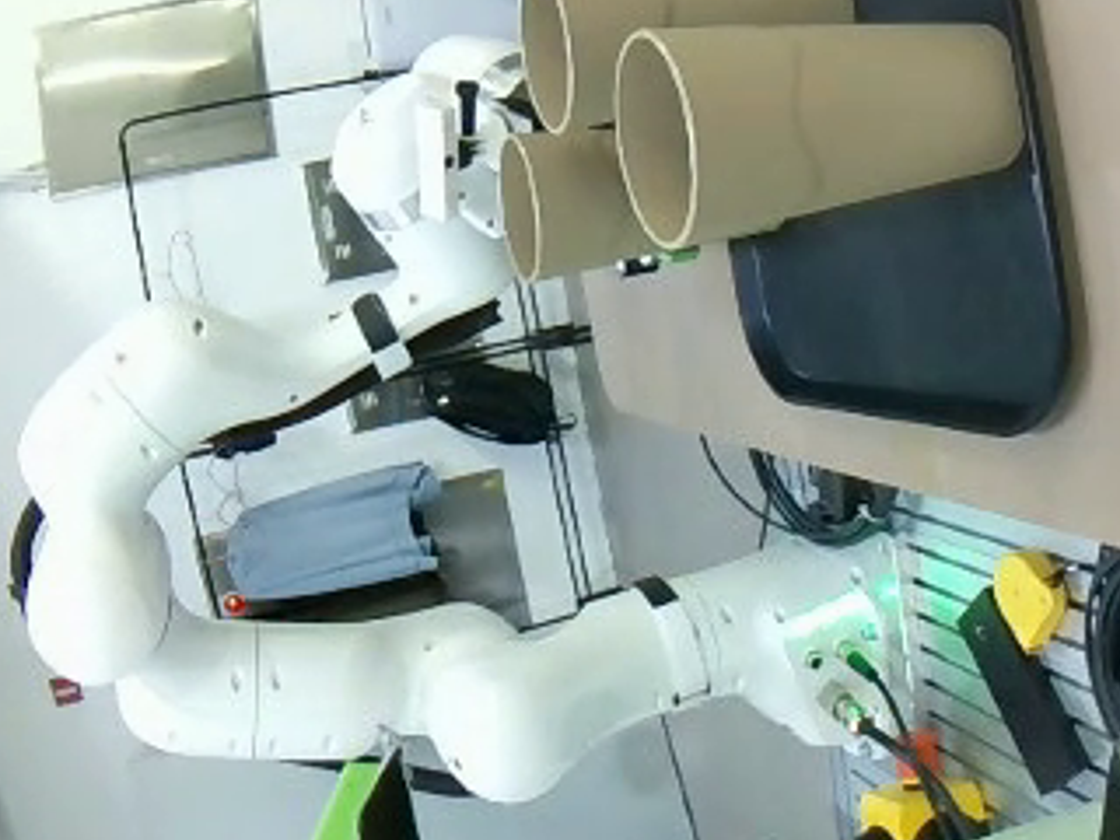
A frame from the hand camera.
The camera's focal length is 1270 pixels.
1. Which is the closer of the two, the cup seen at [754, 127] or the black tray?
Of the cup seen at [754, 127] and the black tray, the one in front from the camera's view is the cup.
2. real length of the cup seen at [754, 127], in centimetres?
The object referred to as the cup seen at [754, 127] is roughly 17.1cm long.
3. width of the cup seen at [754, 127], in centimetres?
A gripper closing on the cup seen at [754, 127] needs an opening of about 7.2cm.
